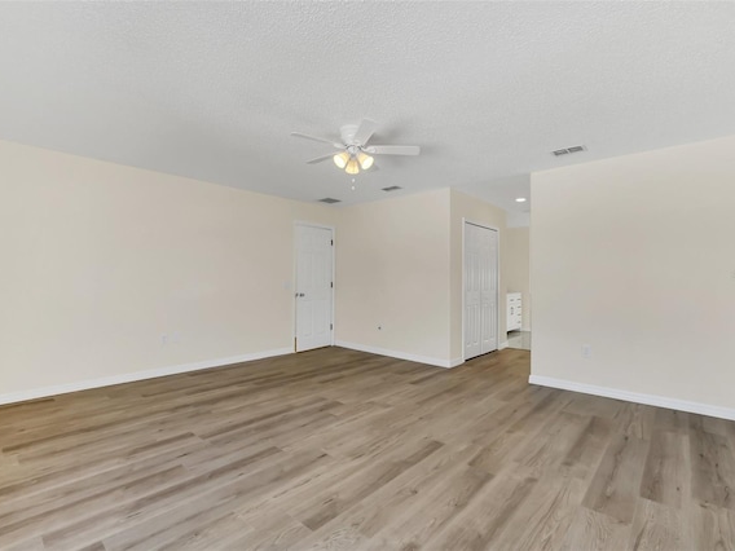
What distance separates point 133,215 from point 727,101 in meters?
5.81

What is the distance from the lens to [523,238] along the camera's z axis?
8691 mm

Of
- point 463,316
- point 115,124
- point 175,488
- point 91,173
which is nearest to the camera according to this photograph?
point 175,488

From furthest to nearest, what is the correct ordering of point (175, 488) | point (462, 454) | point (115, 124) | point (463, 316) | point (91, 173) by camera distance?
point (463, 316) → point (91, 173) → point (115, 124) → point (462, 454) → point (175, 488)

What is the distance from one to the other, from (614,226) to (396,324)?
3172mm

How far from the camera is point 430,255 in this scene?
5300 mm

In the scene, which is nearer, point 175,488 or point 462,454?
point 175,488

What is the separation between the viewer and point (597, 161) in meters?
3.88

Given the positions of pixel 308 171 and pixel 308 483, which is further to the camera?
pixel 308 171

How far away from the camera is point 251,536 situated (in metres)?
1.73

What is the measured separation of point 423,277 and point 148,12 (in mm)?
4323

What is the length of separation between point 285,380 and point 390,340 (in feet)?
6.58

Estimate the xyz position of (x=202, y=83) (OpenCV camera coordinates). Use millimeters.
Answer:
(-1132, -1319, 2398)

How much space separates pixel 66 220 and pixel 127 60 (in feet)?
8.49

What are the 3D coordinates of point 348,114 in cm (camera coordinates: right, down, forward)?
(-15, -129, 282)

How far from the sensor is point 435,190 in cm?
522

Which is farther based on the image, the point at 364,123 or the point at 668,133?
the point at 668,133

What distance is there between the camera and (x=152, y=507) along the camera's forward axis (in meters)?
1.93

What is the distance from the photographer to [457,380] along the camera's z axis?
4407 millimetres

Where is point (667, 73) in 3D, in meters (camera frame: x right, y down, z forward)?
(1.91, -1.29, 2.26)

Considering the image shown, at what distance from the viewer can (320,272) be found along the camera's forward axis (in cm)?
639

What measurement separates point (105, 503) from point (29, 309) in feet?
9.06

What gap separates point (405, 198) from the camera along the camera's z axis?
562cm
